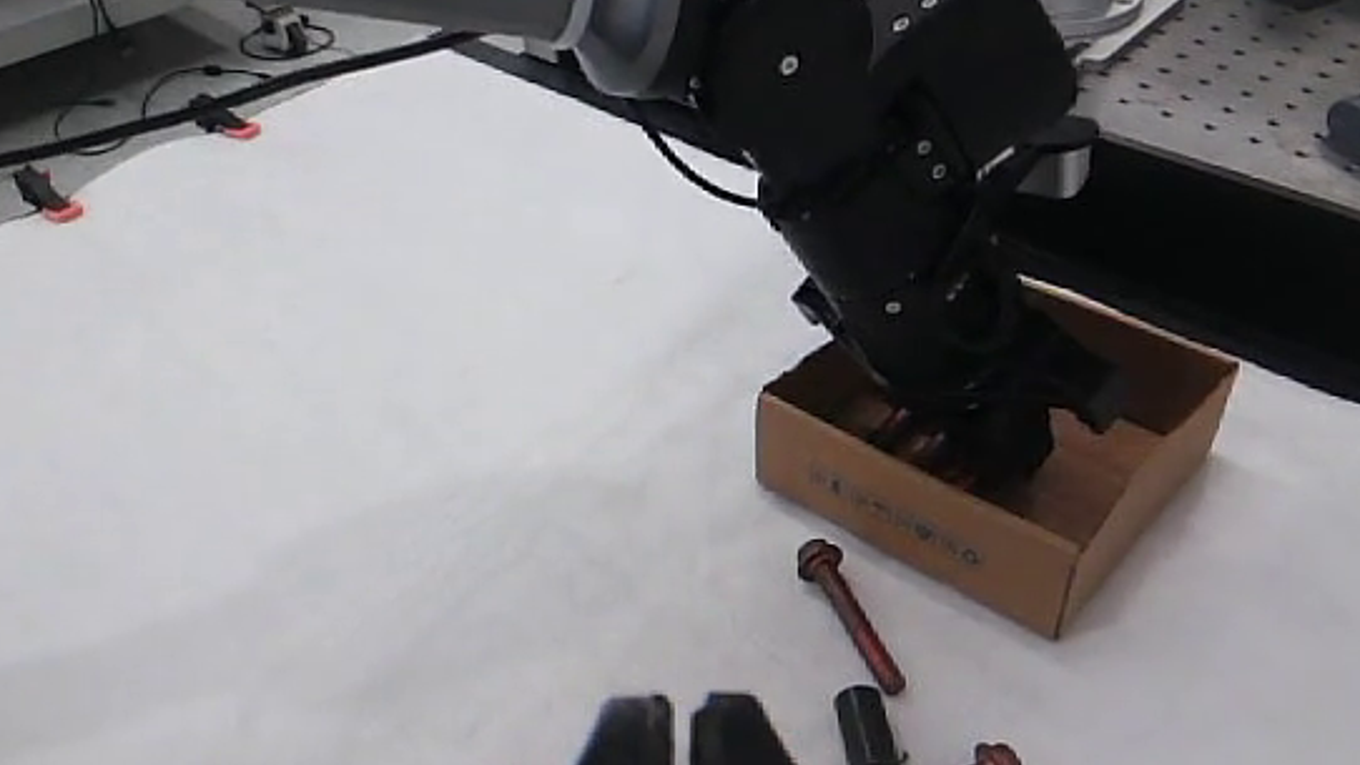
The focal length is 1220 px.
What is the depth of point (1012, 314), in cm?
45.8
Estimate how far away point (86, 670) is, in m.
0.483
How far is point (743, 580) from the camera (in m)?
0.504
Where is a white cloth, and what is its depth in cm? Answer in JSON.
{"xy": [297, 477], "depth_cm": 55.9}
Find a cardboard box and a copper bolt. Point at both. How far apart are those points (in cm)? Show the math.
Cardboard box: pixel (1032, 558), depth ≈ 45.9 cm
Copper bolt: pixel (821, 558), depth ≈ 49.6 cm
Offset in the image plane ≈ 7.5 cm
Depth offset = 49.6 - 45.9 = 3.7 cm
Distance = √(offset in the image plane² + depth offset²) = √(7.5² + 3.7²) = 8.4 cm
